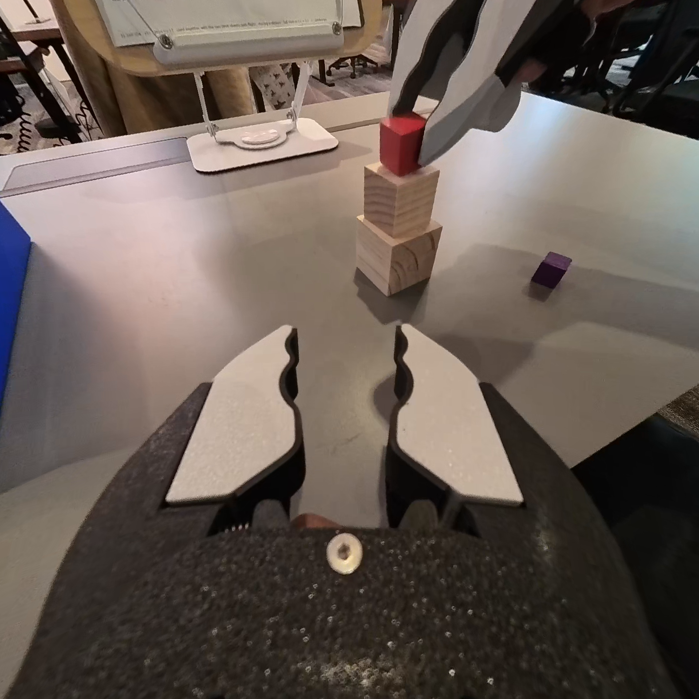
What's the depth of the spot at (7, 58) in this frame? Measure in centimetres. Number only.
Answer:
138.0
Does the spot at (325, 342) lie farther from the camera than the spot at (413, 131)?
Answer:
Yes
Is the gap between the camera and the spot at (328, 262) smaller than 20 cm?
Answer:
No
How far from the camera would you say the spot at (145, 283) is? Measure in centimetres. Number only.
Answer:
27.8
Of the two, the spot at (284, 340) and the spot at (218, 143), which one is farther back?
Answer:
spot at (218, 143)
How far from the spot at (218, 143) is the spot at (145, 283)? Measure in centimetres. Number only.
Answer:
34.4
